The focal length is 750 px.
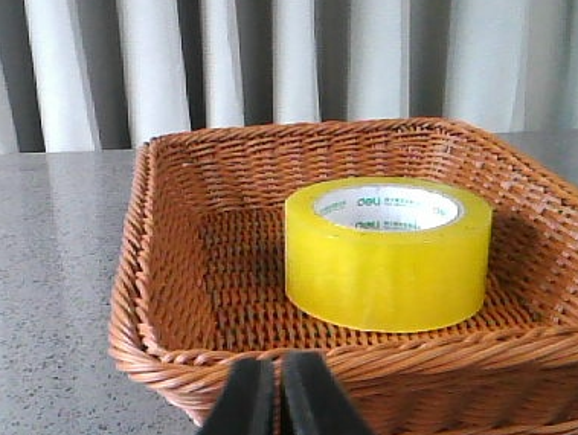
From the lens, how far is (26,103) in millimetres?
773

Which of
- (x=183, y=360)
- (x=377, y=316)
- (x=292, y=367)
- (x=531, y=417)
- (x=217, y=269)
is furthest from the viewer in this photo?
(x=217, y=269)

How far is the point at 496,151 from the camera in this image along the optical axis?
0.487 meters

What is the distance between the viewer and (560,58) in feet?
2.567

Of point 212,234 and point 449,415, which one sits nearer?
point 449,415

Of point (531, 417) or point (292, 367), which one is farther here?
point (531, 417)

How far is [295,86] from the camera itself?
29.66 inches

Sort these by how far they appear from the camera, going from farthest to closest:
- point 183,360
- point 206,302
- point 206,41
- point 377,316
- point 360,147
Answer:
point 206,41
point 360,147
point 206,302
point 377,316
point 183,360

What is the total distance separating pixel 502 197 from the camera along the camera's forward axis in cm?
46.4

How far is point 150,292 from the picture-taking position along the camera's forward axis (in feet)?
0.990

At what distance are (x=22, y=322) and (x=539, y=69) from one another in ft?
1.904

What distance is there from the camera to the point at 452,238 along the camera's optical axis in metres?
0.363

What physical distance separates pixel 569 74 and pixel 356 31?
0.235 m

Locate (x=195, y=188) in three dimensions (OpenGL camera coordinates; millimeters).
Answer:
(-67, 21, -537)

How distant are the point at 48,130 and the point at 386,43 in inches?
13.88

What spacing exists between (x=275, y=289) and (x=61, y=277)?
0.144 m

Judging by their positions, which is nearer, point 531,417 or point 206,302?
point 531,417

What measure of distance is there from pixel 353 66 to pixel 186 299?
17.83 inches

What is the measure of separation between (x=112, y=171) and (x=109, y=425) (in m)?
0.394

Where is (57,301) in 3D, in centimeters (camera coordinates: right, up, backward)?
(-13.5, -4.9, -43.8)

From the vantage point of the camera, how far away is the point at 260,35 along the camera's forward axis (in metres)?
0.753

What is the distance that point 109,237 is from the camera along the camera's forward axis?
0.532 meters

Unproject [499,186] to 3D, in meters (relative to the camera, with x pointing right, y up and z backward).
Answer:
(0.132, 0.019, -0.471)
